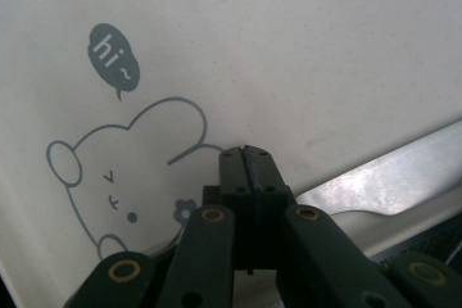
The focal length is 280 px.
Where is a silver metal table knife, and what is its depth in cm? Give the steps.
Location: (425, 168)
Opposite edges: (391, 152), (414, 204)
Size in the image = √((414 − 391)² + (204 − 152)²) = 57 px
Physical size ≈ 2.1 cm
Depth = focal length × physical size ÷ size in the image = 280 × 2.1 ÷ 57 = 10.3 cm
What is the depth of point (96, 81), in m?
0.122
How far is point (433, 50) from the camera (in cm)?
10.2
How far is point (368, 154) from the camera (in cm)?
10.7
